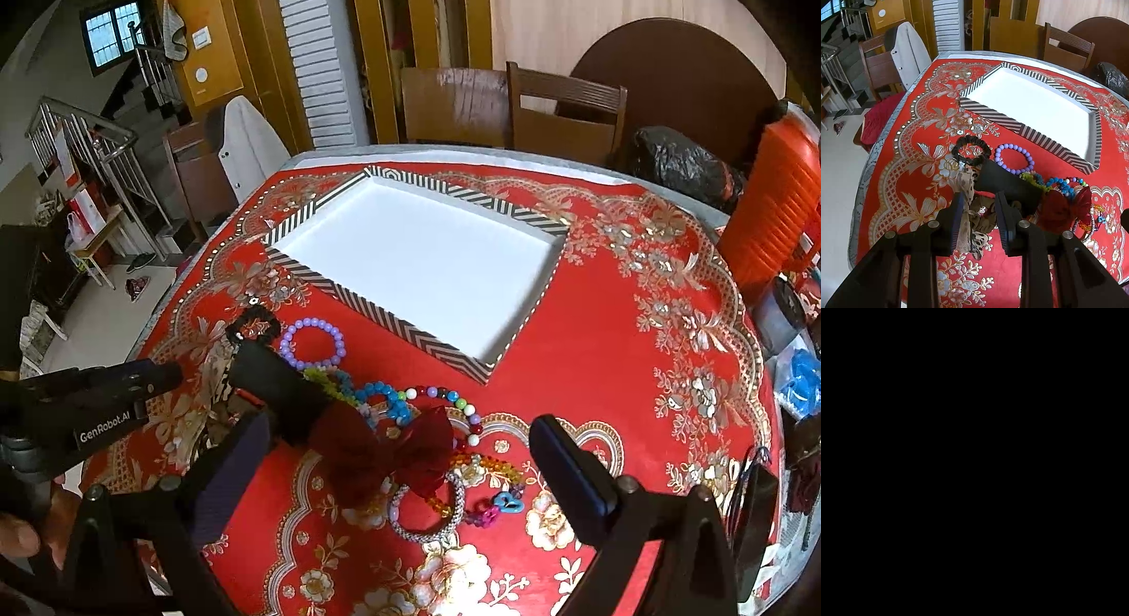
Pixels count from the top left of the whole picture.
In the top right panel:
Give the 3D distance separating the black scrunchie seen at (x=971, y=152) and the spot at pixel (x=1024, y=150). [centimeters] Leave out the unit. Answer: 9.9
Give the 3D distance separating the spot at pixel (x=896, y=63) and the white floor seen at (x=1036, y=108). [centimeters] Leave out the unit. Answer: 87.3
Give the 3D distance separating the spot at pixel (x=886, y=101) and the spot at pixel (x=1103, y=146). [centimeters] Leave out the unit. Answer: 117.9
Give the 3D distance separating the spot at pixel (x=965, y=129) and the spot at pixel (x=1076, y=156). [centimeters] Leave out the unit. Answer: 23.0
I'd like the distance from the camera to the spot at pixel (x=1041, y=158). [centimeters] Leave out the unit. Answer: 26.2
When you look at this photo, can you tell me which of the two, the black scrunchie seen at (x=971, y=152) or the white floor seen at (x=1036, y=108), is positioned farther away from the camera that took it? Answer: white floor
